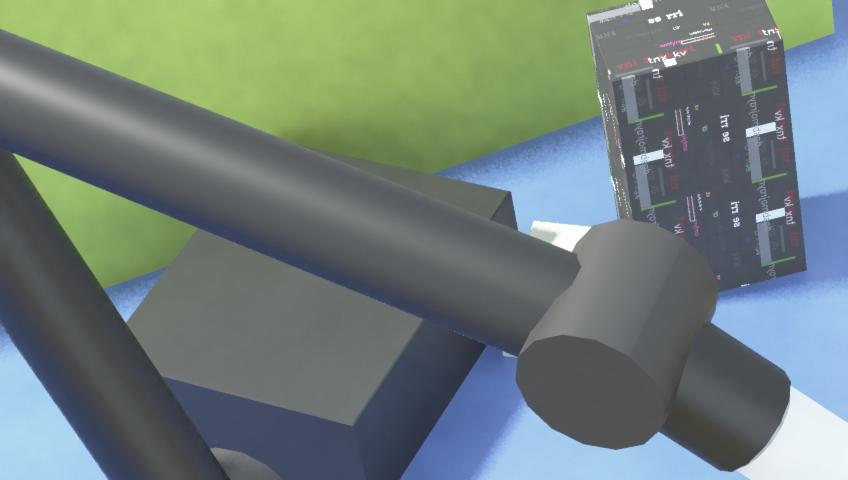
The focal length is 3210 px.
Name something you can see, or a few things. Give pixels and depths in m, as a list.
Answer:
- box (702, 130): 1.690 m

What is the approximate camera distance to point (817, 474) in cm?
129.6

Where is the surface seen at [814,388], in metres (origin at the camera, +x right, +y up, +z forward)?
(0.207, -0.079, 1.703)

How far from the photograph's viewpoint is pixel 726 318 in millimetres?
1752

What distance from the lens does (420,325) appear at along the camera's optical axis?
1.684 m

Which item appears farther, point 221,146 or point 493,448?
point 493,448

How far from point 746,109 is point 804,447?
0.422 m

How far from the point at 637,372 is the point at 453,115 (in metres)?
0.631

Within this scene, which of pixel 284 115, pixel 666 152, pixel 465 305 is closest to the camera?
pixel 465 305

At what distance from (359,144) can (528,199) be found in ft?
0.336

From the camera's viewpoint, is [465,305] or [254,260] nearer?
[465,305]

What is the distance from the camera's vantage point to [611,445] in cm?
127.9

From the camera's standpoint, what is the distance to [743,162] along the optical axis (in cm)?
170.9

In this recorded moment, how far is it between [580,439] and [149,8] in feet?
1.785

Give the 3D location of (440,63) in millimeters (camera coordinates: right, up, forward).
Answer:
(9, 101, 1832)

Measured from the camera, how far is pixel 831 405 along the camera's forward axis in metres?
1.692

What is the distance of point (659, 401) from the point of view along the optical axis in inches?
49.20

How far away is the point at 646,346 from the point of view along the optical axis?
1.246 metres
